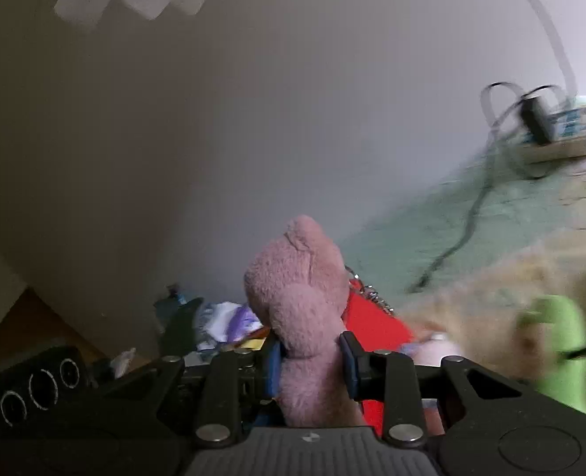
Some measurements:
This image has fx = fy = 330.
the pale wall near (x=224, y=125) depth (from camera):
689mm
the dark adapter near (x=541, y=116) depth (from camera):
336mm
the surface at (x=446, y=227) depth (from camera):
502mm
